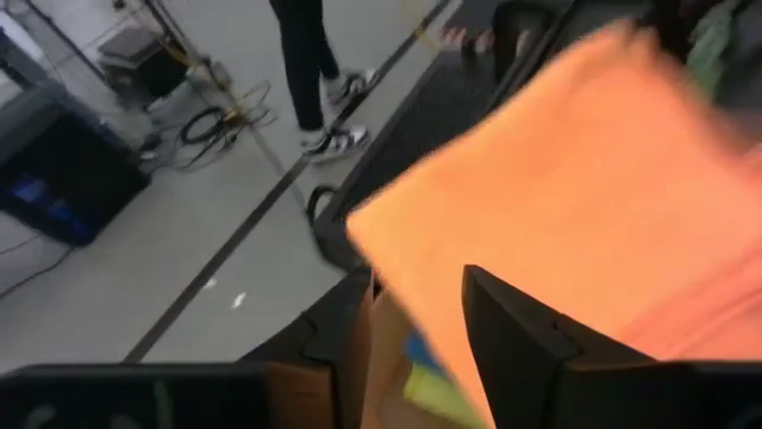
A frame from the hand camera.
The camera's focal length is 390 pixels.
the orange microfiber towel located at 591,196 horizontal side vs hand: right
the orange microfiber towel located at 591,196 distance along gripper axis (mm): 88
